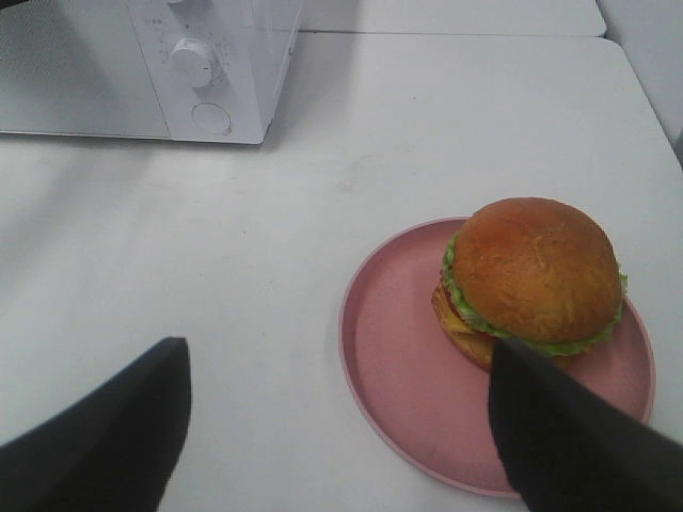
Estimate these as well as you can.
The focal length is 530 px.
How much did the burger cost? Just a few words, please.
Can't tell from the photo.

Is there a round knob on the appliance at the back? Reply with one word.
Yes

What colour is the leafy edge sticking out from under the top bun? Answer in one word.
Green

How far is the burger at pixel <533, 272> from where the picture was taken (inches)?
12.2

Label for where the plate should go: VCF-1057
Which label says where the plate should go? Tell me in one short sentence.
The plate should go to VCF-1057.

